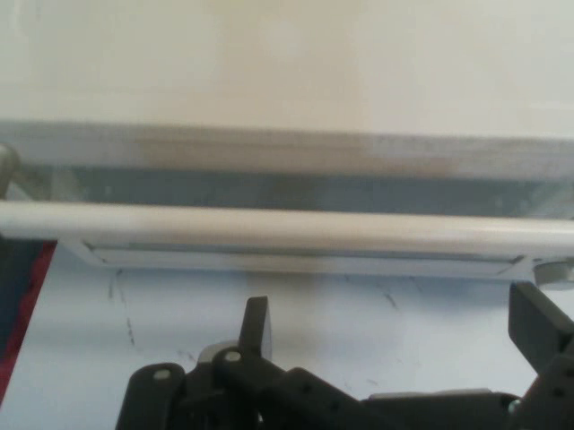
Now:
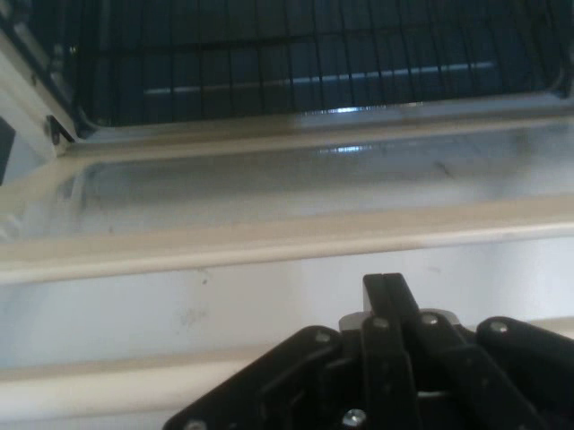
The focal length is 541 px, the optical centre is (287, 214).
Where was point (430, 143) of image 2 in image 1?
[380, 276]
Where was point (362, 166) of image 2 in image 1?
[325, 287]
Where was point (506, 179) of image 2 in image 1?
[433, 313]
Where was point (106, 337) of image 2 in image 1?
[113, 403]
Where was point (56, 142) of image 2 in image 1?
[95, 251]
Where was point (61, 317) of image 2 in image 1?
[81, 383]
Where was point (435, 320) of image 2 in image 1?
on the gripper
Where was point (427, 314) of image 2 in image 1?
on the gripper
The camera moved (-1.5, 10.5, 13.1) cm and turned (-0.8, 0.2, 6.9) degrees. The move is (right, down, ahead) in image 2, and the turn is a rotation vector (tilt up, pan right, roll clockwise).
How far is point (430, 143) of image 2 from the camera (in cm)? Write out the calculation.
Match in image 1: (380, 276)
Lens distortion: small
Without the rotation = (380, 276) rotated by (0.8, -0.2, -6.9) degrees = (384, 257)
Shift in y = 257 - 143 = 114 px
Pixels from centre = 257 - 214 = 43 px
Depth = (focal length · move down - pixels from centre · move ahead) / shift = (541 · 10.5 - 43 · 13.1) / 114 = (5680.5 - 563.3) / 114 = 5117.2 / 114 = 44.9 cm
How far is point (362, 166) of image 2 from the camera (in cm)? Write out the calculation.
Match in image 1: (325, 287)
Lens distortion: small
Without the rotation = (325, 287) rotated by (0.8, -0.2, -6.9) degrees = (331, 274)
Shift in y = 274 - 166 = 108 px
Pixels from centre = 274 - 214 = 60 px
Depth = (focal length · move down - pixels from centre · move ahead) / shift = (541 · 10.5 - 60 · 13.1) / 108 = (5680.5 - 786) / 108 = 4894.5 / 108 = 45.3 cm
